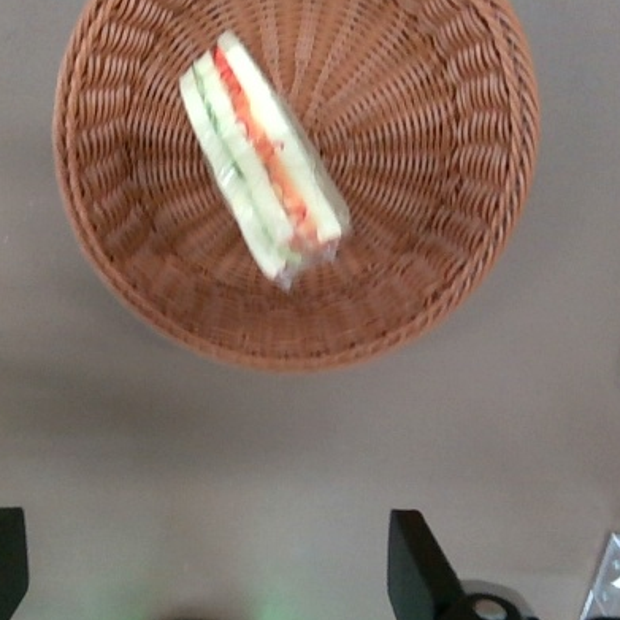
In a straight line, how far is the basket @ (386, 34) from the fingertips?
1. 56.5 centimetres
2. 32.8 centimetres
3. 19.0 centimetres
2
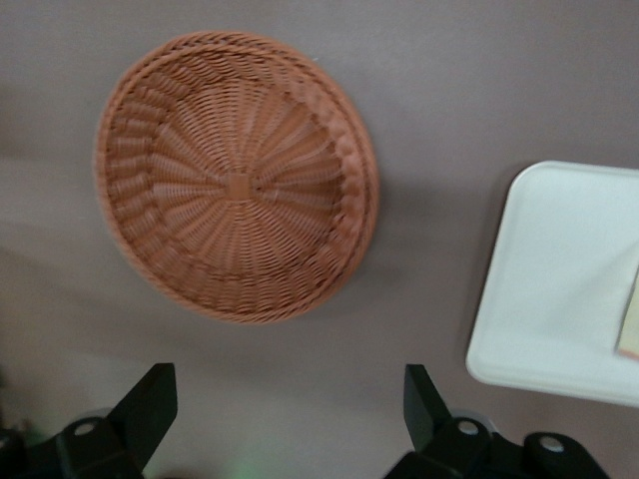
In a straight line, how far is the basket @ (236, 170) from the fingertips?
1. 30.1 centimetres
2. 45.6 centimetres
1
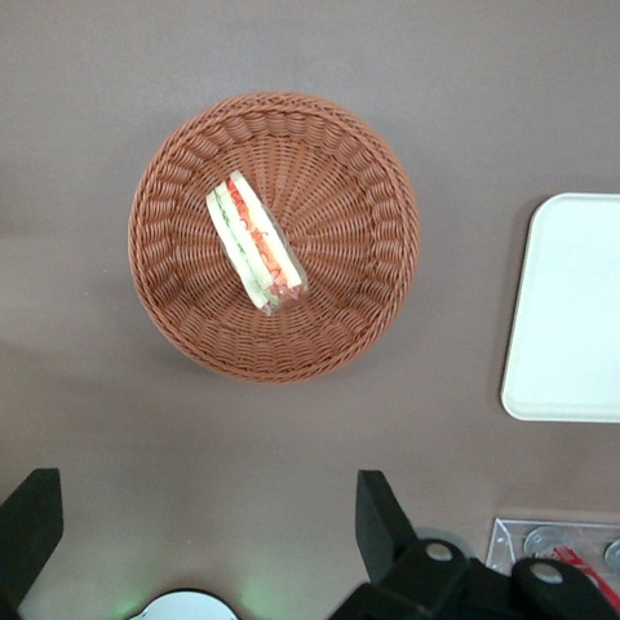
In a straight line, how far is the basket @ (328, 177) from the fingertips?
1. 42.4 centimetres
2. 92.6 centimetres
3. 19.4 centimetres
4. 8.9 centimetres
1
